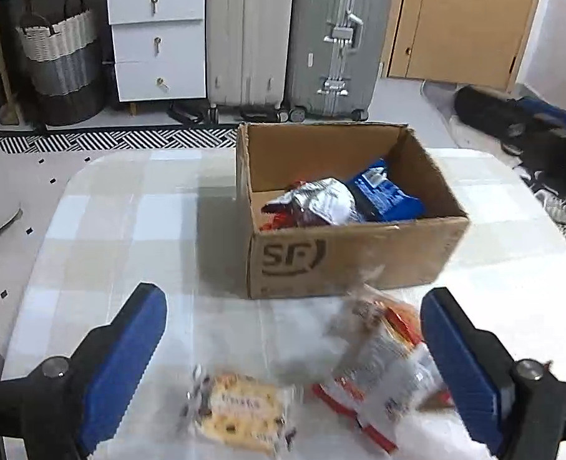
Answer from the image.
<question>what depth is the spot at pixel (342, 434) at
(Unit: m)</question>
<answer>0.300 m</answer>
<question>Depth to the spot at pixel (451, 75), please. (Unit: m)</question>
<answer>1.998 m</answer>
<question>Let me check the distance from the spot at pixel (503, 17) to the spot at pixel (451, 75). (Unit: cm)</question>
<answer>50.8 cm</answer>
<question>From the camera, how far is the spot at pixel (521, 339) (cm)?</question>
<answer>36.4 cm</answer>
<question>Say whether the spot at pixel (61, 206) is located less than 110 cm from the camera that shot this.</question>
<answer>yes</answer>
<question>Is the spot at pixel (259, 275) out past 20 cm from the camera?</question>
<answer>yes</answer>
